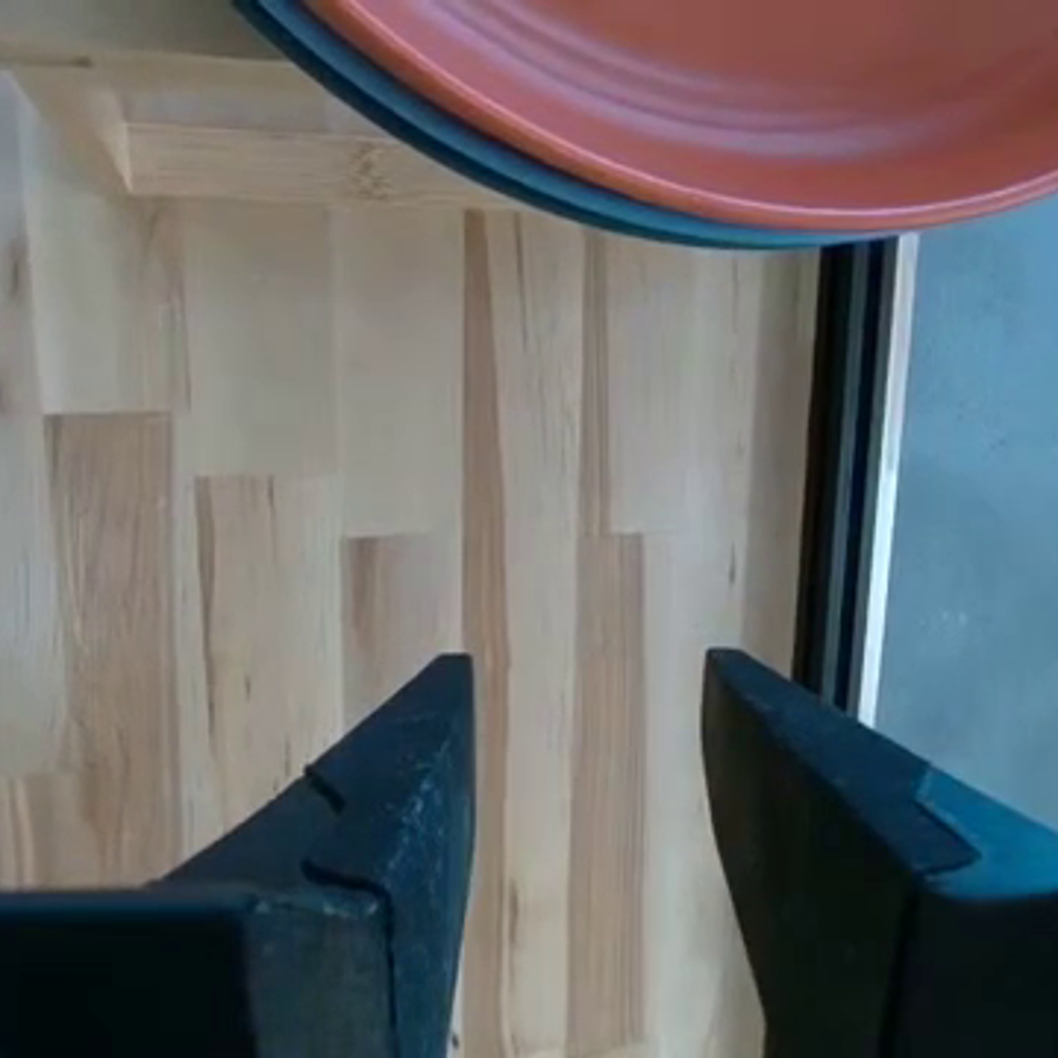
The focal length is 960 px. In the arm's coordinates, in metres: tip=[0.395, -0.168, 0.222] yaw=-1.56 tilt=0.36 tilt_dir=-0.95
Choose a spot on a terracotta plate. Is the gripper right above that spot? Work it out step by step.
Terracotta plate: pixel (830, 116)
Spot straight below the gripper: (340, 484)
Gap right in the picture ≈ 0.039 m
Gap up in the picture ≈ 0.071 m
Picture right, in the arm's axes = (cos(yaw), sin(yaw)) = (cos(-1.56), sin(-1.56)) = (0.011, -1.000)
Picture up, in the arm's axes = (-sin(yaw), cos(yaw)) = (1.000, 0.011)
Move = gap right · picture right + gap up · picture up = 0.039 · (0.011, -1.000) + 0.071 · (1.000, 0.011) = (0.071, -0.038) m
Target = tip + move = (0.395, -0.168) + (0.071, -0.038) = (0.466, -0.206) m
Distance to move = √(0.071² + (-0.038)²) = 0.081 m
Lined up (within 0.02 m)? 0.081 ≥ 0.02, so no
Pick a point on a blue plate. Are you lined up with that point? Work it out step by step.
Blue plate: pixel (342, 69)
Spot straight below the gripper: (340, 484)
Gap right in the picture ≈ -0.025 m
Gap up in the picture ≈ 0.070 m
Picture right, in the arm's axes = (cos(yaw), sin(yaw)) = (cos(-1.56), sin(-1.56)) = (0.011, -1.000)
Picture up, in the arm's axes = (-sin(yaw), cos(yaw)) = (1.000, 0.011)
Move = gap right · picture right + gap up · picture up = -0.025 · (0.011, -1.000) + 0.070 · (1.000, 0.011) = (0.070, 0.026) m
Target = tip + move = (0.395, -0.168) + (0.070, 0.026) = (0.465, -0.142) m
Distance to move = √(0.070² + 0.026²) = 0.075 m
Lined up (within 0.02 m)? 0.075 ≥ 0.02, so no
